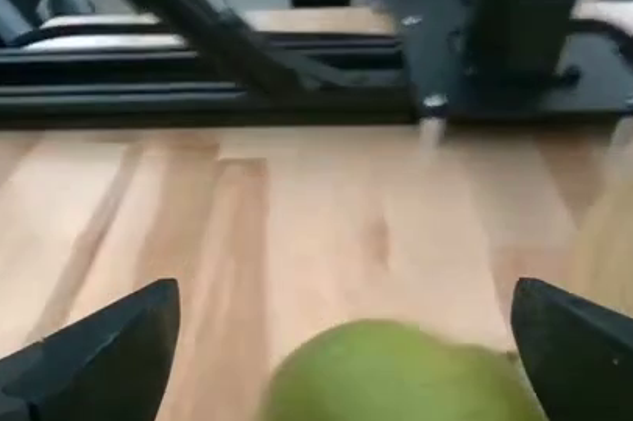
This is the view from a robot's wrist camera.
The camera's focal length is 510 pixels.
In the eye-in-hand camera, how far vertically is the yellow-green pear at [396, 409] from the gripper's approach line? Tell me briefly.
Estimate: 1.4cm down.
Tell me the sideways distance I'd have to cover to line up with the yellow-green pear at [396, 409]. Tell me briefly.
For the yellow-green pear at [396, 409]: 0.9cm to the right.
